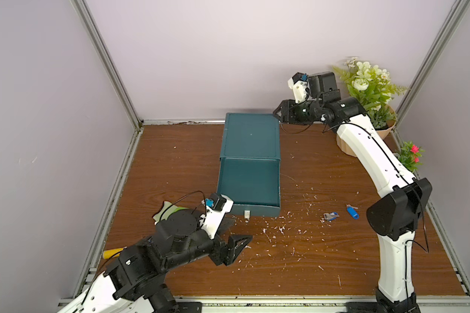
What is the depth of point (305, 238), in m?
0.89
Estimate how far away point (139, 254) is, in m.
0.51
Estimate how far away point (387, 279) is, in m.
0.63
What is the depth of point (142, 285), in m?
0.48
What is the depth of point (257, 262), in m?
0.85
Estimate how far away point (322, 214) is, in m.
0.94
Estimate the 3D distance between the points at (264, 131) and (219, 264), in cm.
45.1
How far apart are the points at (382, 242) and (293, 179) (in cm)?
47.1
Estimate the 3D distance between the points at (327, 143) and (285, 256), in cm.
51.6
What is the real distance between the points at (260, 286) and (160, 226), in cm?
45.8
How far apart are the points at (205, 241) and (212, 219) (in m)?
0.05
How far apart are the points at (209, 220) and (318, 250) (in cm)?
45.5
